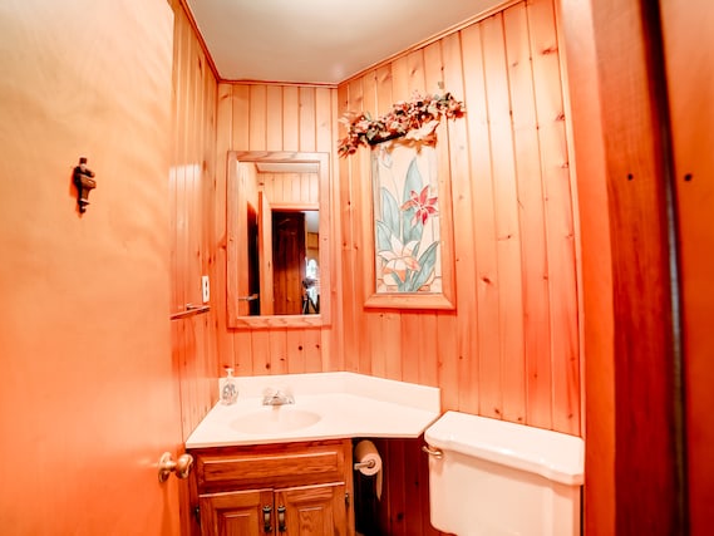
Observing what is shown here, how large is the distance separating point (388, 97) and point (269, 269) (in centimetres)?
109

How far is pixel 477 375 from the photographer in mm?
1290

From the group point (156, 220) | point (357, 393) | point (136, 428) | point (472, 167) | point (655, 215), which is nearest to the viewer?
point (655, 215)

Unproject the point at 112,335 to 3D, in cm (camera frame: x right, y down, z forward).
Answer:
(-46, 13, 57)

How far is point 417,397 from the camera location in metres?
1.41

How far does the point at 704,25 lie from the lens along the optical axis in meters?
0.29

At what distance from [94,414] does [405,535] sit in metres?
1.56

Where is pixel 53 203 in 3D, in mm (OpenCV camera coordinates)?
(-444, -94, 446)

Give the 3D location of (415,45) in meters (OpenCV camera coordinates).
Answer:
(0.28, -1.05, 1.44)

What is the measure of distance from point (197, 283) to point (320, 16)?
1256mm

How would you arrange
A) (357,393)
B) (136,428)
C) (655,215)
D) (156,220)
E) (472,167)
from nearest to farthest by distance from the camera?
(655,215), (136,428), (156,220), (472,167), (357,393)

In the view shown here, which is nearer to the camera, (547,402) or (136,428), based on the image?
(136,428)

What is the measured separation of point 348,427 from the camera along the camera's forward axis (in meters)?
1.23

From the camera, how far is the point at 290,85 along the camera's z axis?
5.47 feet

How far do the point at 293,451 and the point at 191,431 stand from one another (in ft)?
1.36

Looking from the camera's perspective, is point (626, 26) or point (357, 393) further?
point (357, 393)

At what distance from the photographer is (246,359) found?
1596 mm

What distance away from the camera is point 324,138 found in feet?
5.46

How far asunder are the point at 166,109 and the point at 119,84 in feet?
0.71

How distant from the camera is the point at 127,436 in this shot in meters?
0.60

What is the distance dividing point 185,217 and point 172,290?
308 mm

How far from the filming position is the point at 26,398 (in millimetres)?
396

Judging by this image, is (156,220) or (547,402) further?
(547,402)
